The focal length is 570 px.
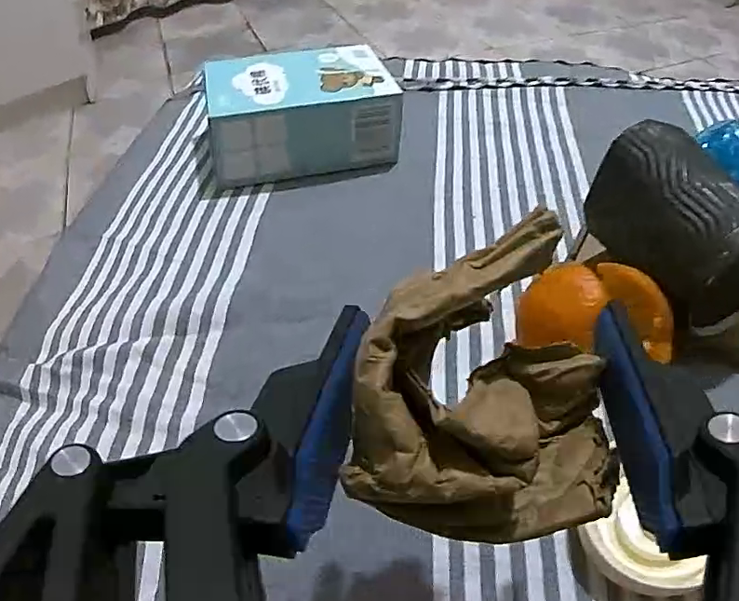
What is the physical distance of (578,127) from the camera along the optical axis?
1.117 feet

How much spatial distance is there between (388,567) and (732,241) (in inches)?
6.44

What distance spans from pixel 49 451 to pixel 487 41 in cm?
170.1

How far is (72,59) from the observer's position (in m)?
1.379

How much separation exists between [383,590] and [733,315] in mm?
175

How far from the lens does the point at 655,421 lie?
0.077 metres

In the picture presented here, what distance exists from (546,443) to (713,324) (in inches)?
5.75

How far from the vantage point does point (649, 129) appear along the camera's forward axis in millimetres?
209

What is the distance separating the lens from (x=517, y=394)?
0.107 metres

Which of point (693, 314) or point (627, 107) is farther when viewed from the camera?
point (627, 107)

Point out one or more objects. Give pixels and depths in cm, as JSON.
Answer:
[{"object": "striped table cloth", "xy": [183, 293], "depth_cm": 25.8}, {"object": "crumpled brown paper wad", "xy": [472, 424], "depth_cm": 9.9}]

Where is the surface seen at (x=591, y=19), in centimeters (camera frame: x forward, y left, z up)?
(171.5, -75.8, 96.6)

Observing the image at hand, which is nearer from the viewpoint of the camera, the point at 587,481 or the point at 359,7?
the point at 587,481

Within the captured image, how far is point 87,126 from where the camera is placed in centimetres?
136.3

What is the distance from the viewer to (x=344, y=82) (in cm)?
30.4

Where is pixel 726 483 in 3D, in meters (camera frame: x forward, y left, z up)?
(0.064, -0.045, -0.027)

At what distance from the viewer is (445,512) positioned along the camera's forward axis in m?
0.098
